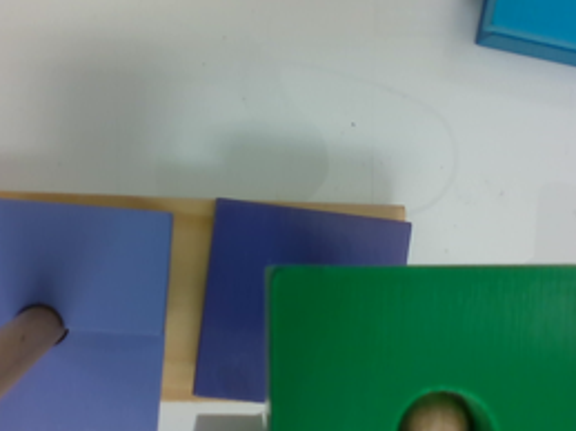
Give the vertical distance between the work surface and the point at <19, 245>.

Its height is 9.0 cm.

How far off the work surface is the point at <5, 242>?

Its height is 9.0 cm.

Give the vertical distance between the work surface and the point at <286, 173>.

It's 0.0 cm up.

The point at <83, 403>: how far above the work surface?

It's 8.2 cm up.

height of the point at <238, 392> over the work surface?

It's 3.2 cm up.

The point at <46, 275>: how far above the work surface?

Its height is 9.0 cm.

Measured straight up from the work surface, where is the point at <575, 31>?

It's 2.3 cm up.

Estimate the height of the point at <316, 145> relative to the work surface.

It's 0.0 cm up.

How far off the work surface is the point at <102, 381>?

Its height is 8.3 cm.

